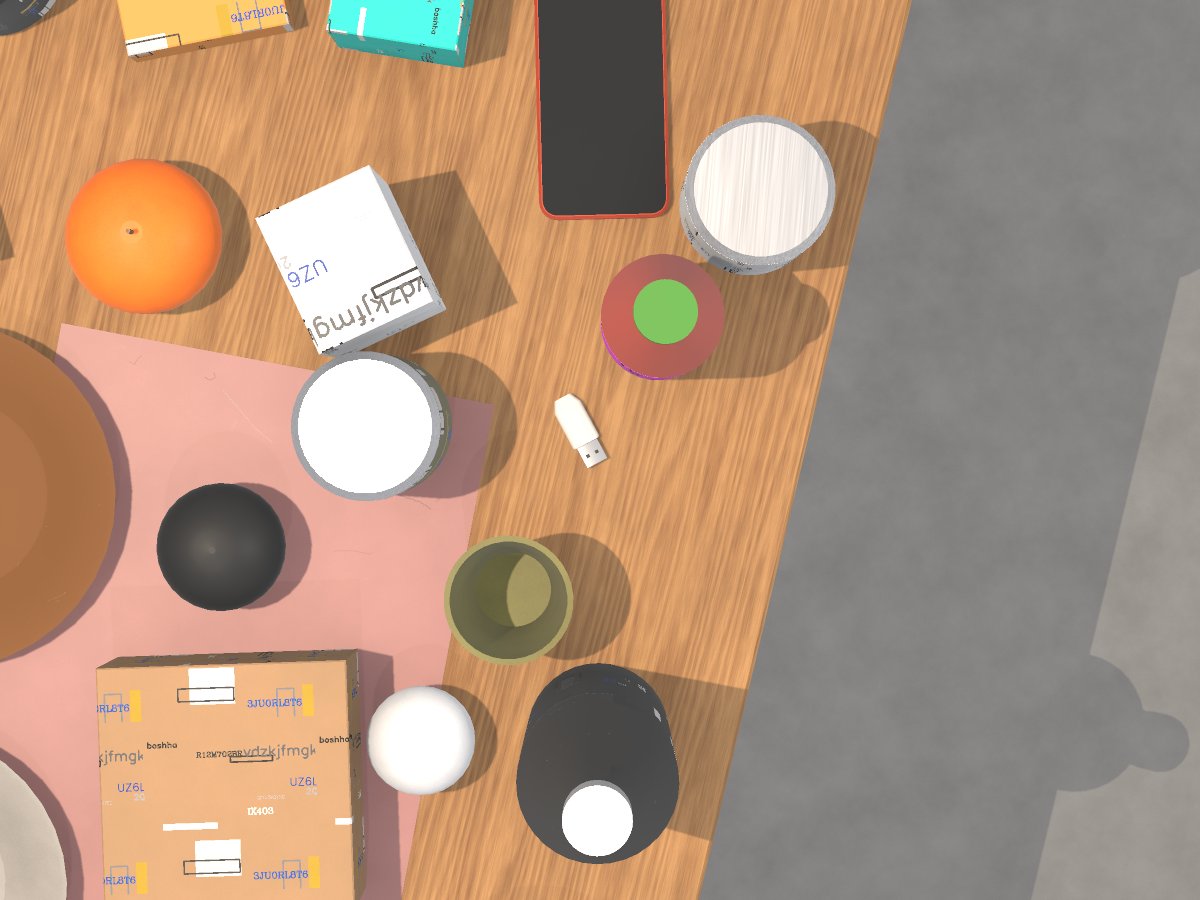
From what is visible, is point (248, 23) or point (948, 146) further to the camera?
point (948, 146)

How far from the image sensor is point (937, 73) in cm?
232.9

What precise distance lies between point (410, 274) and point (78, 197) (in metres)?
0.191

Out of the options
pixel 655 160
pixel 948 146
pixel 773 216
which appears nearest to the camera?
pixel 773 216

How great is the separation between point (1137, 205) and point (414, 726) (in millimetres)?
1158

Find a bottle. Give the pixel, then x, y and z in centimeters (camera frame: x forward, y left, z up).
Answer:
(661, 317), at (124.5, -2.8, 6.1)

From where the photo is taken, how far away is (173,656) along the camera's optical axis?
1.426 meters

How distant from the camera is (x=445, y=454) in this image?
1.427 meters

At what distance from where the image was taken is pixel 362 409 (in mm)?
1324

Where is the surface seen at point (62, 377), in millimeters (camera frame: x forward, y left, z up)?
(1411, 282, 38)

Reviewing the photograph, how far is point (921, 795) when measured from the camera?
2339mm

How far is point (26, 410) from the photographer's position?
4.677 feet

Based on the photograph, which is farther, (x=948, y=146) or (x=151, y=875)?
(x=948, y=146)

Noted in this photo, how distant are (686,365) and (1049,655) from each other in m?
1.120

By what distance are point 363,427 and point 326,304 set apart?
0.063 metres

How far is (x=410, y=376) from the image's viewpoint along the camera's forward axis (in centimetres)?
132.4

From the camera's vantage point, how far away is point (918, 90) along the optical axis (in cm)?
232.9

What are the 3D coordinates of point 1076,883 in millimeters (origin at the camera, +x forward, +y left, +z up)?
(2340, -415, -377)
